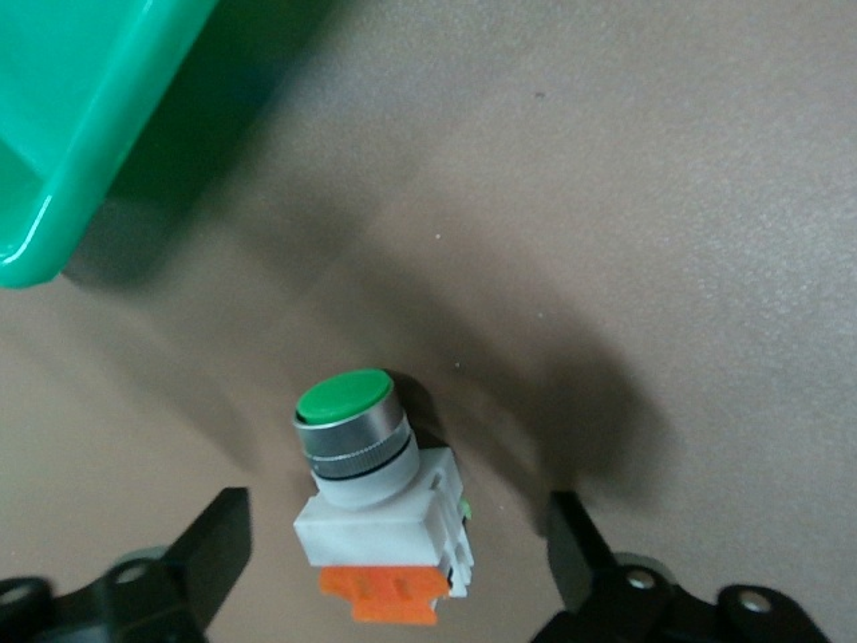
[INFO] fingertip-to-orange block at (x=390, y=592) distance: 3.3 cm
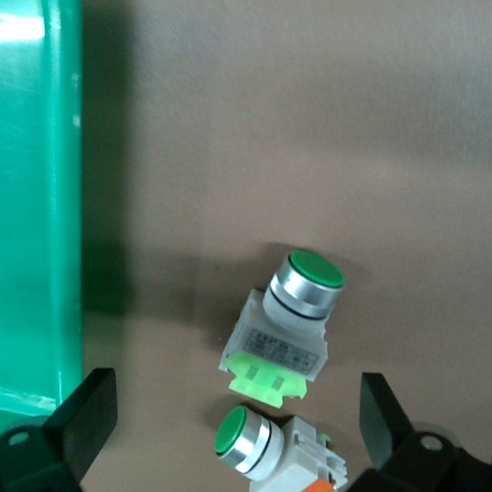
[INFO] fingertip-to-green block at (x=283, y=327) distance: 3.2 cm
